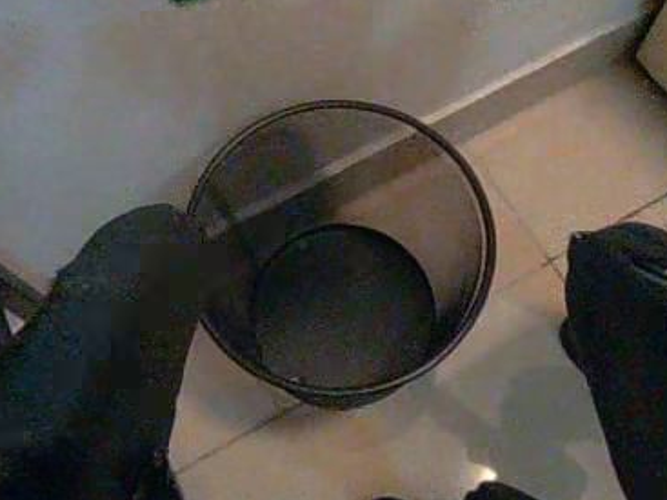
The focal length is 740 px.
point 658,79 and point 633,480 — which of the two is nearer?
point 633,480

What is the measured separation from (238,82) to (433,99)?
0.294 m

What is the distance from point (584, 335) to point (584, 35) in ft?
2.837

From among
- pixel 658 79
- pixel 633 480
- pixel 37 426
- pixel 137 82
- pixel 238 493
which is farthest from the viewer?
pixel 658 79

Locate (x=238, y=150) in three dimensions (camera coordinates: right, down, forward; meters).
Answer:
(-0.088, -0.094, 0.686)

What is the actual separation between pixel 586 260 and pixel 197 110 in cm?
54.7

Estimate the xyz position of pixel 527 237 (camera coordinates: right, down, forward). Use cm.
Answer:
(23.1, -1.6, 89.0)

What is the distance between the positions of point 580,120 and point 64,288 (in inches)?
36.34

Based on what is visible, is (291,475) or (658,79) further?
(658,79)

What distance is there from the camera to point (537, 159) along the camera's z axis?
2.974 ft

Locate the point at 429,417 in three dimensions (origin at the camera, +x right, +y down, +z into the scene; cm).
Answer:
(10.3, 17.9, 81.9)

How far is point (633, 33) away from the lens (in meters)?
0.907

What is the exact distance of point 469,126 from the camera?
35.77 inches

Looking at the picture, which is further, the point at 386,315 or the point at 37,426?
the point at 386,315

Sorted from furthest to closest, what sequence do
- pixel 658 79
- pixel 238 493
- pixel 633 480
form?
pixel 658 79 > pixel 238 493 > pixel 633 480

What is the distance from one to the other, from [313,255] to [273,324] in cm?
9.2

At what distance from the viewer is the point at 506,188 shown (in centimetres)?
90.6

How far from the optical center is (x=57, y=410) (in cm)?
6.3

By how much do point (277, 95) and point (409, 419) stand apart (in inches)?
15.02

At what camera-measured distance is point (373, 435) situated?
0.814 meters

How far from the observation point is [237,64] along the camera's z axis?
0.584 meters

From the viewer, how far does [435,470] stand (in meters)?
0.808

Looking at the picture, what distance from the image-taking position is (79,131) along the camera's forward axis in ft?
1.817
